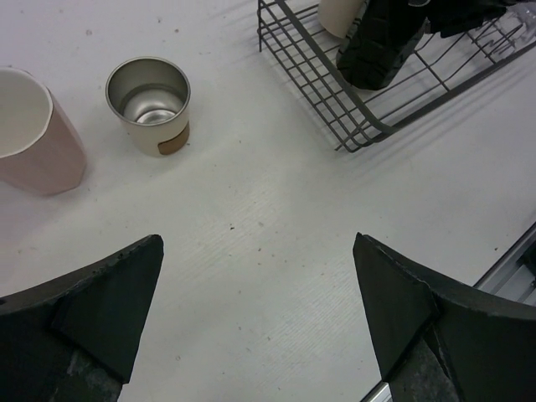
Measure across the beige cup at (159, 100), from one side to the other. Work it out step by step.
Actual span ≈ 7.4 cm
Edge pixels: (123, 125), (188, 81)
Apparent span = √((188 - 123)² + (125 - 81)²) = 78 px
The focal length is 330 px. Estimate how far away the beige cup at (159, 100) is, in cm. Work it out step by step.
Distance = focal length · actual span / apparent span = 330 · 7.4 / 78 = 31.3 cm
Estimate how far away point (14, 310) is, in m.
0.069
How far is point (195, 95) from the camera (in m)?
0.406
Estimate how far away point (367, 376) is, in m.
0.344
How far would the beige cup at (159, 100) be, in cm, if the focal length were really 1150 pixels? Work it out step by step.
Distance = focal length · actual span / apparent span = 1150 · 7.4 / 78 = 109.1 cm
